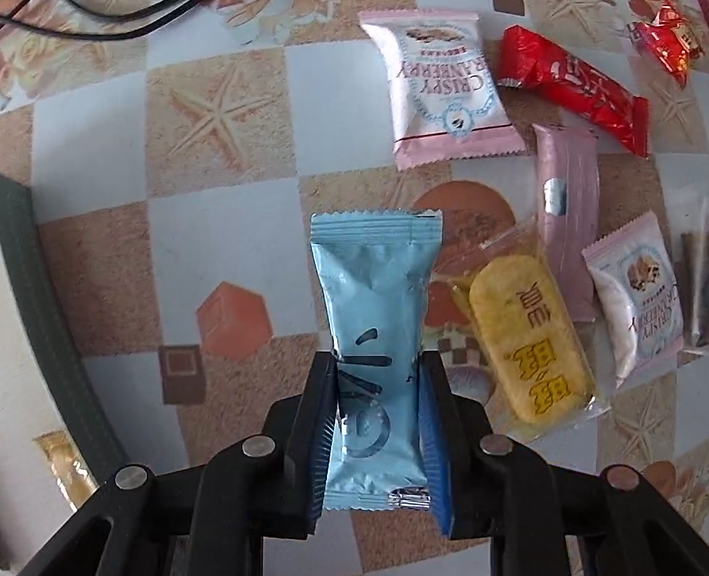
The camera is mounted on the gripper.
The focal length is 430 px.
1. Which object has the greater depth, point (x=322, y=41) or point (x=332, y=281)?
point (x=322, y=41)
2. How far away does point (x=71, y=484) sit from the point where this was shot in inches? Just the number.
5.6
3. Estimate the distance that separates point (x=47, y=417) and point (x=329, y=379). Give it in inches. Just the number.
5.9
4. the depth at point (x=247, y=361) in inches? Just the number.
6.5
